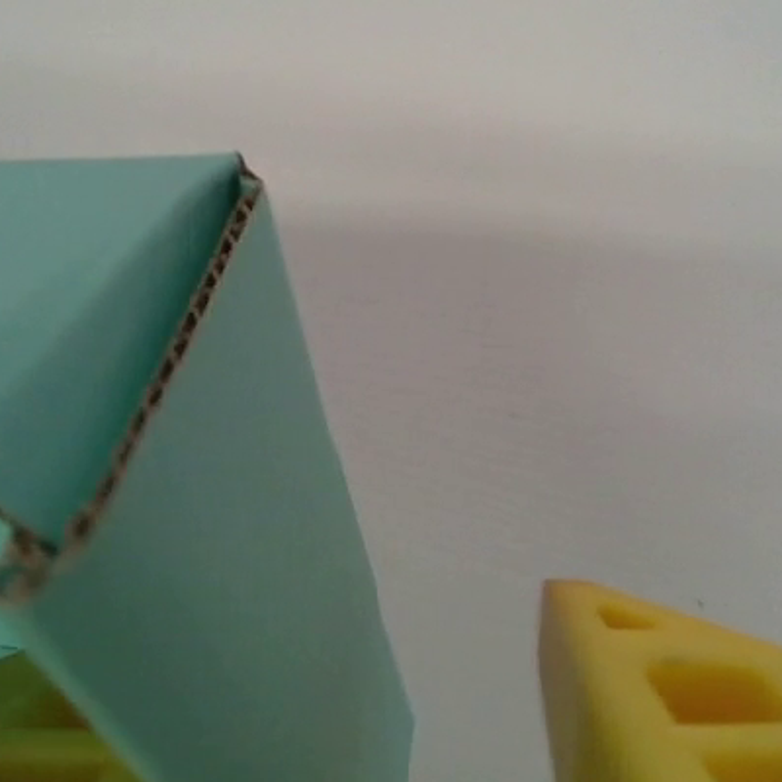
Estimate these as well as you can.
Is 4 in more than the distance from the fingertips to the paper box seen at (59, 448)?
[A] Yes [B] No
A
